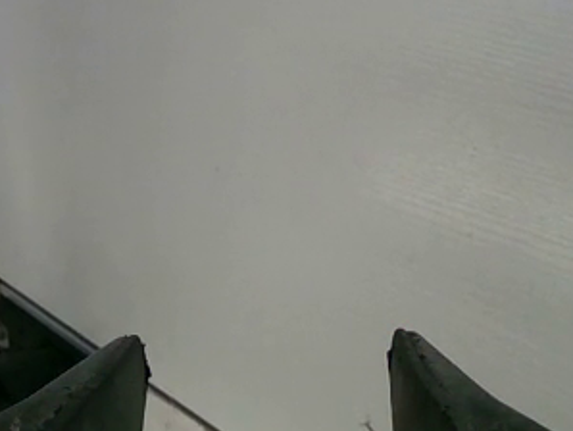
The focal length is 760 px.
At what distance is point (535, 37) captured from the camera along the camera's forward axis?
1.067ft

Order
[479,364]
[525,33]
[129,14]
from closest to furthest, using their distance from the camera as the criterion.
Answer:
[525,33] → [479,364] → [129,14]

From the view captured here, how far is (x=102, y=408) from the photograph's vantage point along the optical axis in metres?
0.11

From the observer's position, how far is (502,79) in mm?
339

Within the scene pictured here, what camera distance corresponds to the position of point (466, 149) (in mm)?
359

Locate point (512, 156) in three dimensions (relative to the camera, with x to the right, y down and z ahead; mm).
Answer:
(102, -26, 344)

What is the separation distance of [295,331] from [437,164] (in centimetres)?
14.9

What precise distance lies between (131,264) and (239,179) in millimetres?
142

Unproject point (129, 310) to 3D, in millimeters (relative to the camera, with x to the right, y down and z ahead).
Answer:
(-119, 73, 579)

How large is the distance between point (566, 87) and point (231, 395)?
0.31 meters

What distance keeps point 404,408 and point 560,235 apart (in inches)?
9.20

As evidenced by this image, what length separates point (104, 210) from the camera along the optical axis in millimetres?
572

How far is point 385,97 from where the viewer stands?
1.258 ft

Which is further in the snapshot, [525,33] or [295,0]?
[295,0]

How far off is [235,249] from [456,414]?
390 mm

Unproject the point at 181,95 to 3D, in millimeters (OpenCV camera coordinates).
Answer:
(-66, -76, 486)

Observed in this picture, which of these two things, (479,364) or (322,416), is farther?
(322,416)

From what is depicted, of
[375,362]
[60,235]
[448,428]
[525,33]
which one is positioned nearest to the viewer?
[448,428]

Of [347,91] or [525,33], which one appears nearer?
[525,33]

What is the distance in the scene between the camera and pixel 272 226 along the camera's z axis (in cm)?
45.7

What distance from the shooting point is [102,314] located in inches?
23.88

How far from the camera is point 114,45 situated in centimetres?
52.1

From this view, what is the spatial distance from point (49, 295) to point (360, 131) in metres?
0.38
